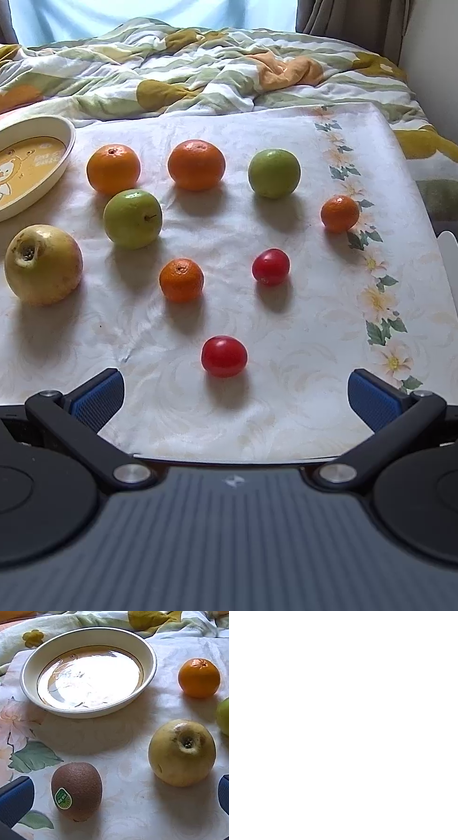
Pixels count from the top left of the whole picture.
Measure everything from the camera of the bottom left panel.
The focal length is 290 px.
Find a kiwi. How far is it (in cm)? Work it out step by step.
Position in the image: (76, 791)
Edges: (52, 793), (102, 790)
Apparent span = sqrt((102 - 52)**2 + (793 - 790)**2) = 50 px
Actual span ~ 5.0 cm
Depth = focal length * actual span / apparent span = 290 * 5.0 / 50 = 29.0 cm
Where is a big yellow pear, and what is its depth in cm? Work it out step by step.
Position in the image: (182, 753)
Edges: (148, 753), (216, 753)
Apparent span = 216 - 148 = 68 px
Actual span ~ 6.9 cm
Depth = focal length * actual span / apparent span = 290 * 6.9 / 68 = 29.4 cm
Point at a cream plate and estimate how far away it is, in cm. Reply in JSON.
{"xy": [33, 674], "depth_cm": 42.1}
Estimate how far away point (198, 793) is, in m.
0.296
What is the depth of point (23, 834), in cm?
27.2
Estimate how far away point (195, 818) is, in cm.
27.6
